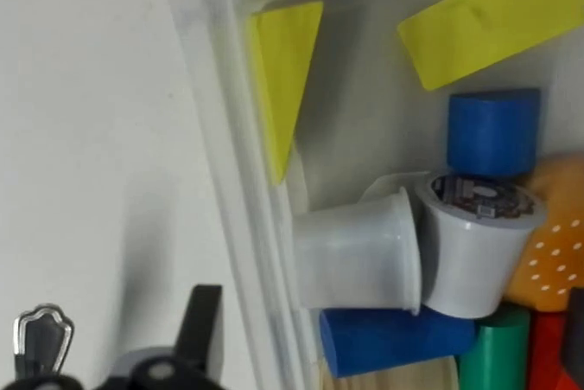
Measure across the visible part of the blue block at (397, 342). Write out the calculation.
True size ≈ 2.3 cm
Edge pixels: (396, 310), (398, 365)
Size in the image = sqrt((398 - 396)^2 + (365 - 310)^2) = 55 px
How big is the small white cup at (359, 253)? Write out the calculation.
True size ≈ 4.7 cm
Edge pixels: (295, 257), (418, 250)
Size in the image = sqrt((418 - 295)^2 + (257 - 250)^2) = 123 px
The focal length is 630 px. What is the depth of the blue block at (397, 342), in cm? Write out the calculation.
Distance = focal length * true size / size in the image = 630 * 2.3 / 55 = 26.3 cm
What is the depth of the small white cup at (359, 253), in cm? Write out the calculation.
Distance = focal length * true size / size in the image = 630 * 4.7 / 123 = 24.1 cm
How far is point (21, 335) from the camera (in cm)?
22.1
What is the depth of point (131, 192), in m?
0.263
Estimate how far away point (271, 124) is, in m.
0.225
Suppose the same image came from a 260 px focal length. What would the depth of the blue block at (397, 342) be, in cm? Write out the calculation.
Distance = focal length * true size / size in the image = 260 * 2.3 / 55 = 10.9 cm
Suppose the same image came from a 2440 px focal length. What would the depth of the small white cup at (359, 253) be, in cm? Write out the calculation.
Distance = focal length * true size / size in the image = 2440 * 4.7 / 123 = 93.2 cm
